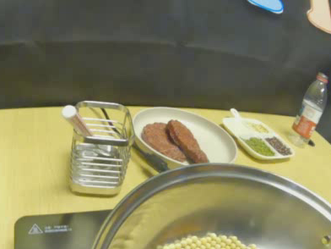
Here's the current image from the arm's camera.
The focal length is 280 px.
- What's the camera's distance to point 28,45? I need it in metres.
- 0.45m
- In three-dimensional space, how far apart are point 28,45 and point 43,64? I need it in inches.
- 2in
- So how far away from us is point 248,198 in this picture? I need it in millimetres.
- 256mm
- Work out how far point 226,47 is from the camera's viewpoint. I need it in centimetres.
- 61cm
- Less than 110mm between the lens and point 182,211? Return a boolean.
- false
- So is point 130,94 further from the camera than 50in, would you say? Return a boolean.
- false
